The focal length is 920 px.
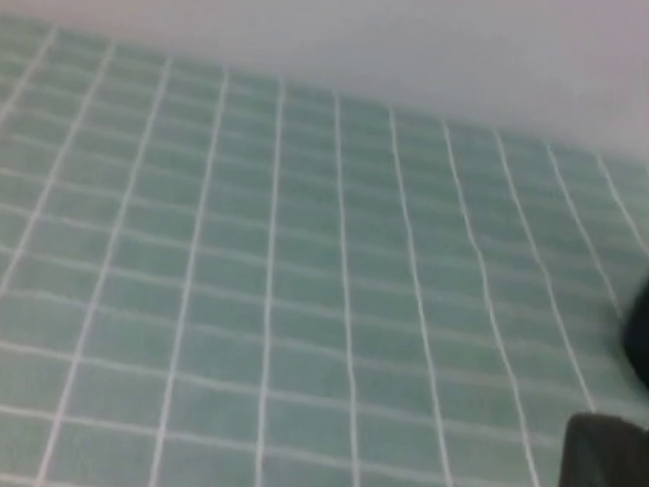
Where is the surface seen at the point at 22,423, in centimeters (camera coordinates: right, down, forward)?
(-13.1, 7.8, 39.3)

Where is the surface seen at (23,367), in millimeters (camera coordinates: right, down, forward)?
(-139, 57, 419)

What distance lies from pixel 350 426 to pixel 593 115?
44.9cm

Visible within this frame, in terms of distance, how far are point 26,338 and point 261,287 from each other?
0.13 m

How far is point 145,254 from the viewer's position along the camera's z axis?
0.51 meters

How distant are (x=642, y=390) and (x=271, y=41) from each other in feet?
1.29

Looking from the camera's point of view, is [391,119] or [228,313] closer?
[228,313]

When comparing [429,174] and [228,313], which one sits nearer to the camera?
[228,313]

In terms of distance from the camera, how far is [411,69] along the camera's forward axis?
76.1 centimetres

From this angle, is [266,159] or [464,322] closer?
[464,322]

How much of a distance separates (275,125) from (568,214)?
0.22m

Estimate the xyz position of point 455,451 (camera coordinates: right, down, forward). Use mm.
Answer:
(64, 101, 447)

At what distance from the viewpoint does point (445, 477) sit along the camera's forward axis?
1.416ft

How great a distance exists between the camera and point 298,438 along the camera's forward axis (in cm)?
42.7

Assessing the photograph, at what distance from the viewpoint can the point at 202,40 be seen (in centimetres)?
73.8

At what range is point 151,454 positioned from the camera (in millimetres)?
399

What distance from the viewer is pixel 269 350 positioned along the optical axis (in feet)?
1.54

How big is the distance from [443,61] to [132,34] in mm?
250

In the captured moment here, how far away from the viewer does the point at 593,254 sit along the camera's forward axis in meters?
0.63

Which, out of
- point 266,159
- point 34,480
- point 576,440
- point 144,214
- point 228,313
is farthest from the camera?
point 266,159

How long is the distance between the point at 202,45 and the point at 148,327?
0.34m

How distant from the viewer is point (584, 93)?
777mm

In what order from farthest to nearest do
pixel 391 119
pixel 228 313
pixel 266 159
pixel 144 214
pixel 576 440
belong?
pixel 391 119 > pixel 266 159 > pixel 144 214 > pixel 228 313 > pixel 576 440
